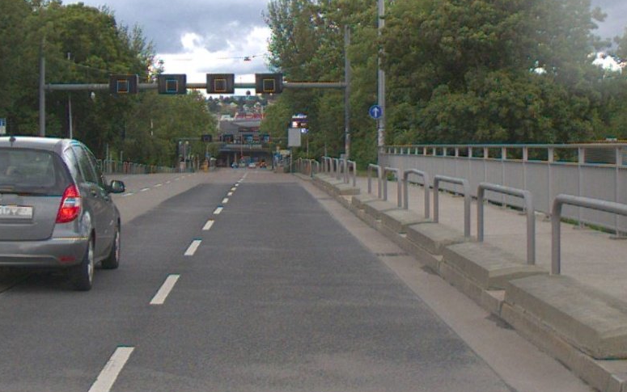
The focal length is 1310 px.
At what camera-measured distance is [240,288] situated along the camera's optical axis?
14.4 metres

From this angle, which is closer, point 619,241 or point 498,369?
point 498,369

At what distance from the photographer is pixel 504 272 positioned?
12.9 m

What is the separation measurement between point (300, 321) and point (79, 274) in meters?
2.53

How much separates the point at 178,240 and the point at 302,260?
4292 mm

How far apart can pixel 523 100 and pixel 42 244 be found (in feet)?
126

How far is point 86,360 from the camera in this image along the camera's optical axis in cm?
939

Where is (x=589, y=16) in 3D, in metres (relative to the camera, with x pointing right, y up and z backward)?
(15.85, 9.86, -74.92)

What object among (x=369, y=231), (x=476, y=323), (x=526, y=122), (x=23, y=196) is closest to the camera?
(x=476, y=323)

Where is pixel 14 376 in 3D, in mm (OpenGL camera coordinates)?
(-2005, -1155, -8792)

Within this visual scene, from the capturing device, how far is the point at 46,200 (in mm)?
12711

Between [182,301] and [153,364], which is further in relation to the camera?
[182,301]

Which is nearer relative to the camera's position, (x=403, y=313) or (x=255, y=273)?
(x=403, y=313)

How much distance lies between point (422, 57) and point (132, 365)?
47508 millimetres

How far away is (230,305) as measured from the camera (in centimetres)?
1268

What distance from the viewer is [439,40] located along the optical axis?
54.6 m

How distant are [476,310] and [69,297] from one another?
4.05 meters

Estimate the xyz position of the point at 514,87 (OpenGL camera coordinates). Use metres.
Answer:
(7.67, 3.96, -49.81)

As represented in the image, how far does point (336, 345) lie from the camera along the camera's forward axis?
1033 centimetres

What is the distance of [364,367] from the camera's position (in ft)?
30.1

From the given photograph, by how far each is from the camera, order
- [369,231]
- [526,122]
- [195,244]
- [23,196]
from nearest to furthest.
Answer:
[23,196], [195,244], [369,231], [526,122]

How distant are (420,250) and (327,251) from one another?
1.71 m

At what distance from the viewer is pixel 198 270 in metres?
16.4
